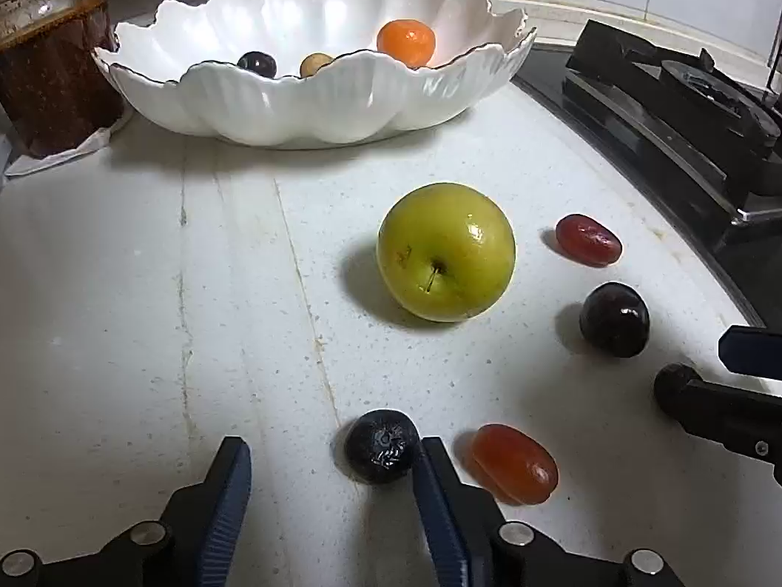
[request] Which should a helper touch first if told to work through the objects from left to right in this photo, the green apple or the red grape near (x=588, y=238)?
[reply] the green apple
[request] In Hebrew reading order, which of the red grape near (x=588, y=238) or the green apple would be read first?
[reply] the red grape
[request] If y counts upward from the bottom of the image, does max(y of the blueberry, y of the dark cherry near (x=614, y=319)) equal the y of the blueberry?
[reply] no
[request] Which border of the image, right or left, is nearer to the dark cherry near (x=614, y=319)?
[reply] right
[request] If the photo were flipped vertically, which side would the dark cherry near (x=614, y=319) be on, left or right?
[reply] right
[request] Is this statement false or true: the blueberry is smaller than the green apple in real life?
[reply] true
